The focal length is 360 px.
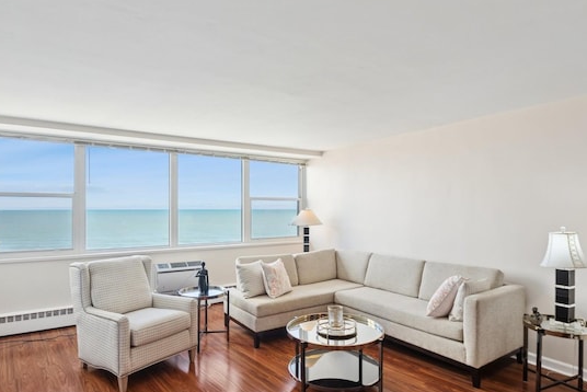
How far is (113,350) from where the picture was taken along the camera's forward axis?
2777 millimetres

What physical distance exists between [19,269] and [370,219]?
4283mm

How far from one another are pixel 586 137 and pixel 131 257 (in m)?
4.16

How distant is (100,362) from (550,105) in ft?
14.4

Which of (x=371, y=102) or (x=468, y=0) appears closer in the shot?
(x=468, y=0)

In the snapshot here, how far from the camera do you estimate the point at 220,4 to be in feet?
5.39

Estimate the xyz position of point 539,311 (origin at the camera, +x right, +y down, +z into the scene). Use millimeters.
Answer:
(2220, 1044, 3354)

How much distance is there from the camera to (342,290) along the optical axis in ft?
14.1

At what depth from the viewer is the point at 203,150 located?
5323 millimetres

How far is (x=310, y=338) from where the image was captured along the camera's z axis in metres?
2.80

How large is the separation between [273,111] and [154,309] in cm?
216

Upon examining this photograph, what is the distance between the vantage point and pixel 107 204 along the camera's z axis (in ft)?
15.2

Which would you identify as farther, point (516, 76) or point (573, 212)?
point (573, 212)

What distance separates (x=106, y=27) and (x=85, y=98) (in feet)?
4.54

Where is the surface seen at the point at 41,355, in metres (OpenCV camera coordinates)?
(-2.38, 1.50, 3.39)

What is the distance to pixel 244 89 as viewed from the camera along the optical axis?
2830 millimetres

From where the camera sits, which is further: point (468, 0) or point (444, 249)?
point (444, 249)

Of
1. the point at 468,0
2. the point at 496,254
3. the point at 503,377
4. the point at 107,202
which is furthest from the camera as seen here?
the point at 107,202

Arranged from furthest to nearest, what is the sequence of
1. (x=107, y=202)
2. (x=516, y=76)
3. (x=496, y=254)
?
(x=107, y=202)
(x=496, y=254)
(x=516, y=76)

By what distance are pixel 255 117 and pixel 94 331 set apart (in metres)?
2.39

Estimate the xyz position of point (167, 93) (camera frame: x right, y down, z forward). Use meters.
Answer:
(-1.02, -0.82, 2.90)

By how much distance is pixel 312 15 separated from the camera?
5.77ft

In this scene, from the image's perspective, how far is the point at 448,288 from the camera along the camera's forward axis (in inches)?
128
